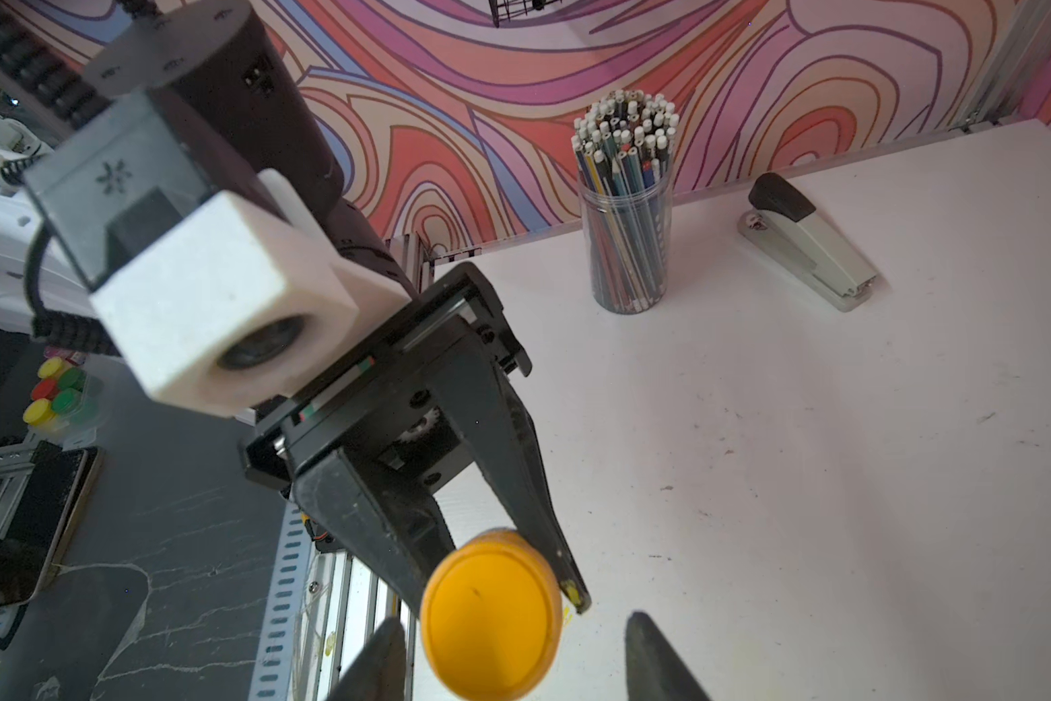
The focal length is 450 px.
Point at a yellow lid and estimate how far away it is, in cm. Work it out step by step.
Position in the image: (493, 602)
Opposite edges: (428, 659), (556, 582)
Size in the image = sqrt((556 - 428)^2 + (659 - 582)^2) = 149 px
Actual size: about 3.4 cm
Distance from the camera = focal length * actual size / size in the image = 450 * 3.4 / 149 = 10.3 cm
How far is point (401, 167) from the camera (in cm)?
58.2
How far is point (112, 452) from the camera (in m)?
0.59
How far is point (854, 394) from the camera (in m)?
0.40
